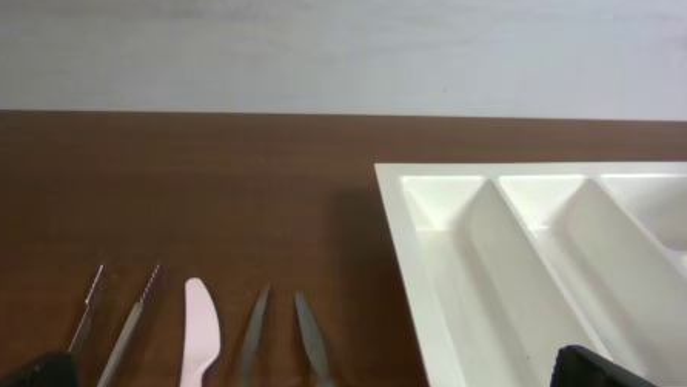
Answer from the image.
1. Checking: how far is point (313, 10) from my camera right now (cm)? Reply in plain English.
The depth of point (313, 10) is 56.1 cm.
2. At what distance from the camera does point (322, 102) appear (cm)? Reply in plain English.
The distance from the camera to point (322, 102) is 61.8 cm.
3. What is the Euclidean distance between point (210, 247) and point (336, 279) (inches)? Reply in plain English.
The direct distance between point (210, 247) and point (336, 279) works out to 4.1 in.
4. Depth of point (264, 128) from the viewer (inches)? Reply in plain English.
The camera sees point (264, 128) at a depth of 22.8 in.
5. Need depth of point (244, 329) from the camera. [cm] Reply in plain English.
In camera coordinates, point (244, 329) has a depth of 32.0 cm.
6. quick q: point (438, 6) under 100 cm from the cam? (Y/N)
Y
